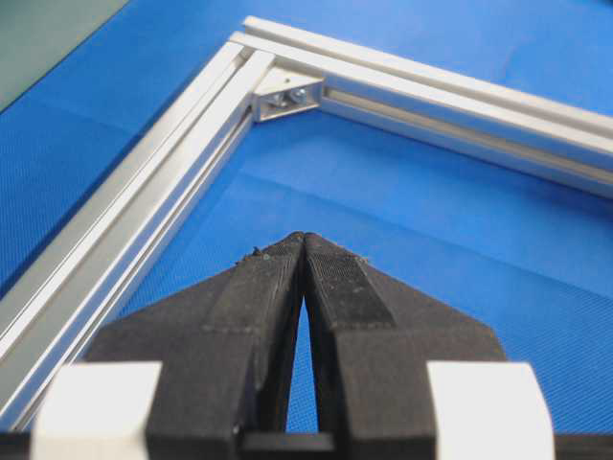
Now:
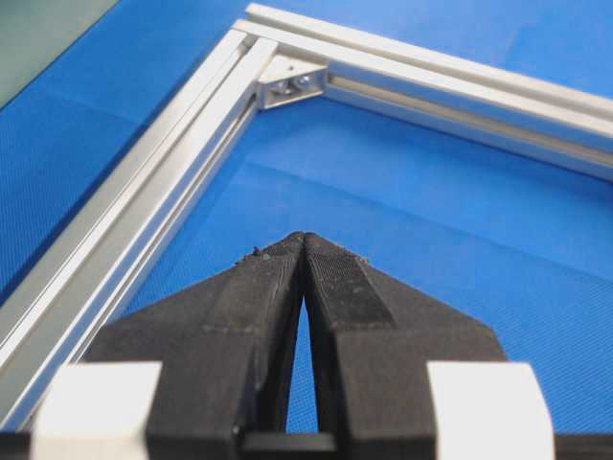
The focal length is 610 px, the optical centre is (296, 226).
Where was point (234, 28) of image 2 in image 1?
[231, 40]
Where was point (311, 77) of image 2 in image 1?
[307, 90]
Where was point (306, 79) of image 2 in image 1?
[303, 91]
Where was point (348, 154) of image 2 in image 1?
[343, 167]
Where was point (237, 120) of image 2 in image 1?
[232, 131]
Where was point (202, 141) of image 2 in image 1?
[197, 151]
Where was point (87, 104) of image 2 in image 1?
[84, 113]
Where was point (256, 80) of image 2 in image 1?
[252, 91]
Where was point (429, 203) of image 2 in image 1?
[424, 217]
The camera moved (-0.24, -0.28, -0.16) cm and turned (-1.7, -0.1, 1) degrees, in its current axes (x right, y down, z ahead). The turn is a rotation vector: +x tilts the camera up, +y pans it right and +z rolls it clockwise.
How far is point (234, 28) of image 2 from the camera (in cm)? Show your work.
Same point in image 1: (231, 40)
Lens distortion: small
Corrected for the turn = (231, 40) rotated by (1.7, 0.1, -1) degrees = (228, 21)
Parallax in y = 21 - 28 = -7 px, too small to triangulate
Estimated depth ≈ 34.9 cm
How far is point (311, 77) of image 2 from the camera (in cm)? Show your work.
Same point in image 1: (307, 90)
Lens distortion: small
Corrected for the turn = (307, 90) rotated by (1.7, 0.1, -1) degrees = (306, 71)
Parallax in y = 71 - 77 = -6 px, too small to triangulate
Estimated depth ≈ 32.8 cm
